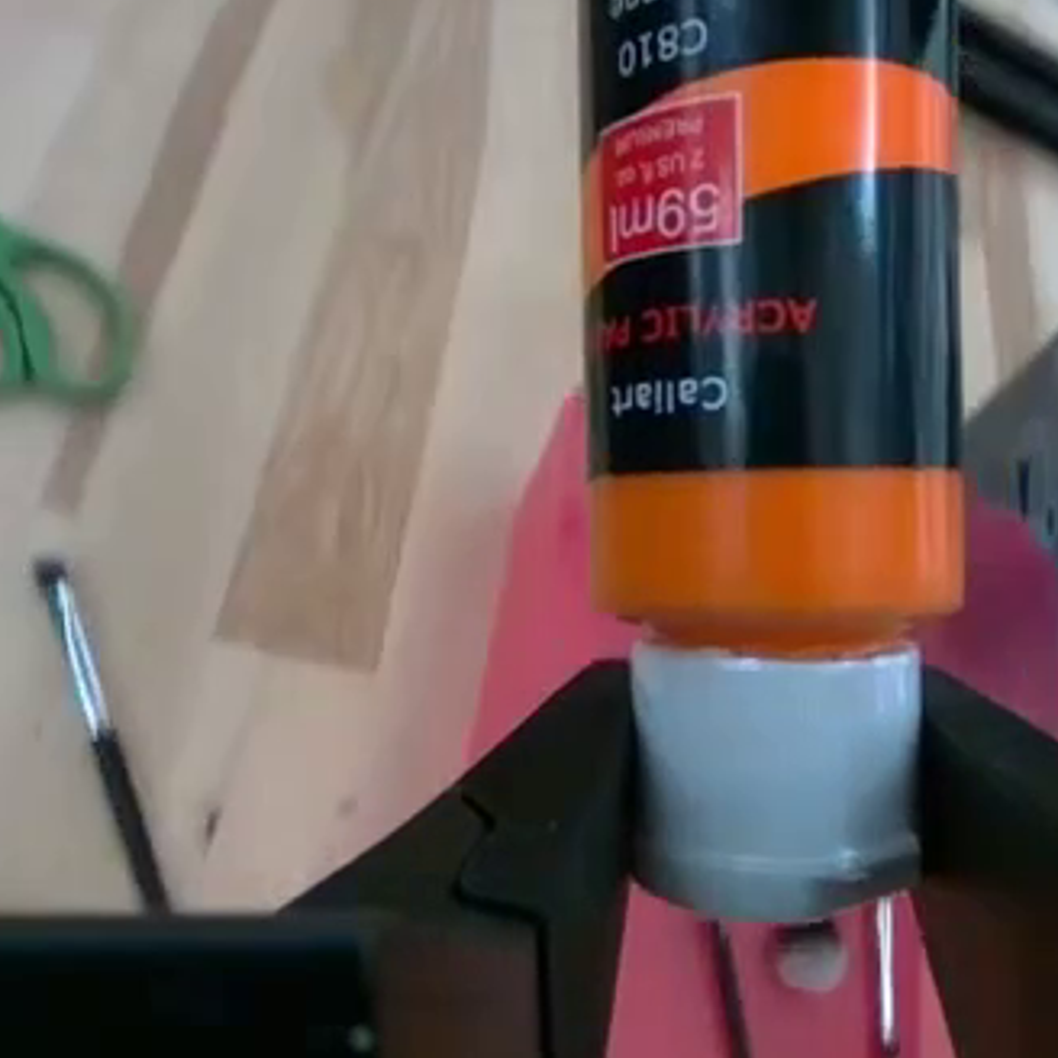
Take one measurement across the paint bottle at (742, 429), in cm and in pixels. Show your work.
True size ~ 3.1 cm
Endpoints: (592, 431), (957, 427)
Size in the image = sqrt((957 - 592)**2 + (431 - 427)**2) = 365 px
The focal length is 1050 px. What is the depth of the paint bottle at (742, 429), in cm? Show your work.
Depth = focal length * true size / size in the image = 1050 * 3.1 / 365 = 8.9 cm
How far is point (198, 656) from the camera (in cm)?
28.9
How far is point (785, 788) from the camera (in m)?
0.084
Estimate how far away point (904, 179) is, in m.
0.086
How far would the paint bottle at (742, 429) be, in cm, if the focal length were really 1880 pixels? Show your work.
Depth = focal length * true size / size in the image = 1880 * 3.1 / 365 = 16.0 cm
